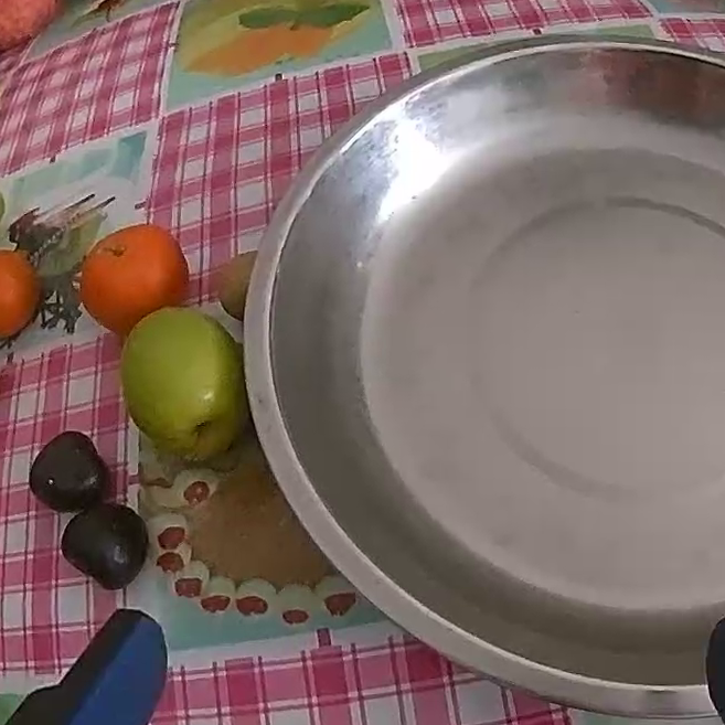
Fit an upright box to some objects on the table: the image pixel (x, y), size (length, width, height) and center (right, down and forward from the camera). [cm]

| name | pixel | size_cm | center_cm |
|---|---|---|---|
| green apple | [182, 373] | [4.1, 3.7, 3.1] | [-5.0, 1.0, 20.0] |

